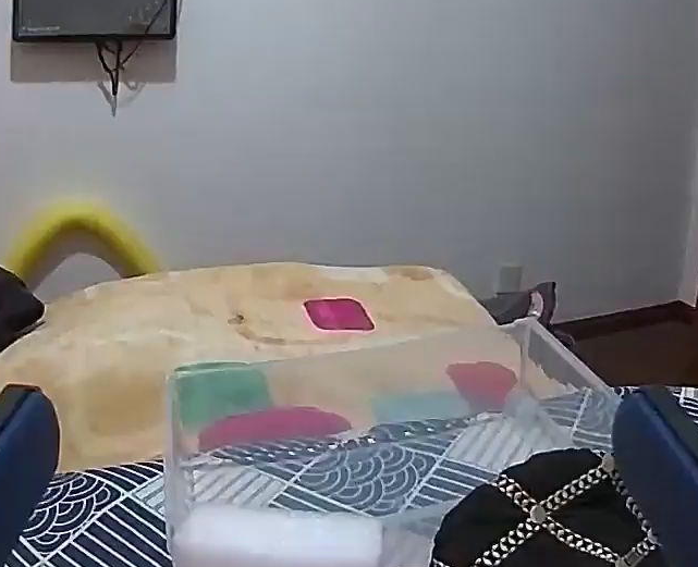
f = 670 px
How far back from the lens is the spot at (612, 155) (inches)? The range from the camera to the spot at (612, 155) is 83.5 in.
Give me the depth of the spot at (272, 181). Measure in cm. Measured from the camera, the spot at (272, 181) is 173.5 cm away.
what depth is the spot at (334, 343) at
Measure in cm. The estimated depth of the spot at (334, 343) from the camera is 87.7 cm.
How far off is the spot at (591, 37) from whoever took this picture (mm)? Along the camera's viewing axis, the spot at (591, 37) is 1950 mm out.
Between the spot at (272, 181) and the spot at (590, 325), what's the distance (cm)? A string stretched from the spot at (272, 181) to the spot at (590, 325) would measure 128.3 cm.
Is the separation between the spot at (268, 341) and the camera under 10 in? nope
